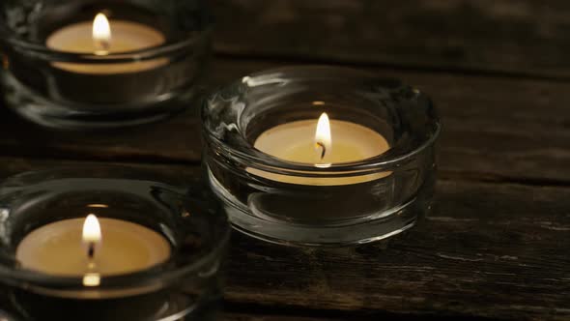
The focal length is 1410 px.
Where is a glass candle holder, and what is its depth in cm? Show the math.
Position in the image: (314, 169)
Opposite edges: (206, 146), (434, 163)
Span in the image = sqrt((434 - 206)^2 + (163 - 146)^2) = 229 px
Actual span: about 6.5 cm
Depth = focal length * actual span / span in the image = 1410 * 6.5 / 229 = 40.0 cm
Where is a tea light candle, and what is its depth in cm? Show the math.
Position in the image: (91, 248)
Opposite edges: (17, 249), (170, 248)
Span in the image = sqrt((170 - 17)^2 + (249 - 248)^2) = 153 px
Actual span: about 4.0 cm
Depth = focal length * actual span / span in the image = 1410 * 4.0 / 153 = 36.9 cm
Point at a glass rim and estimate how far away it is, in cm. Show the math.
Position in the image: (301, 167)
Opposite edges: (201, 115), (435, 140)
Span in the image = sqrt((435 - 201)^2 + (140 - 115)^2) = 235 px
Actual span: about 6.5 cm
Depth = focal length * actual span / span in the image = 1410 * 6.5 / 235 = 39.0 cm
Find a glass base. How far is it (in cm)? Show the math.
Position in the image: (324, 230)
Opposite edges: (231, 220), (422, 217)
Span in the image = sqrt((422 - 231)^2 + (220 - 217)^2) = 191 px
Actual span: about 5.4 cm
Depth = focal length * actual span / span in the image = 1410 * 5.4 / 191 = 39.9 cm
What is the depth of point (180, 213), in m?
0.375
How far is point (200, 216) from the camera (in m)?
0.370
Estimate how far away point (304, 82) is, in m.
0.440
